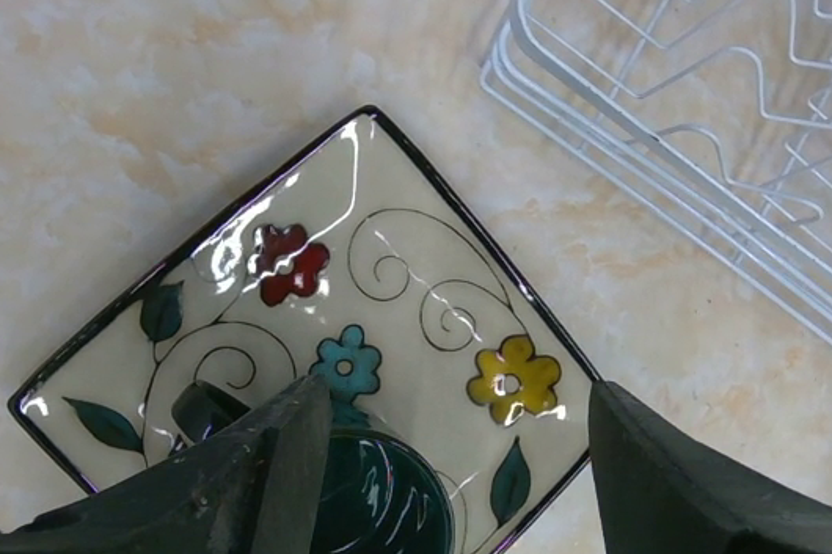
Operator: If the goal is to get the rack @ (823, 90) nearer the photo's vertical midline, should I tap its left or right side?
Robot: right
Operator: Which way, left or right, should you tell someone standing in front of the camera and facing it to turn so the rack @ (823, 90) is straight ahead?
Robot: left
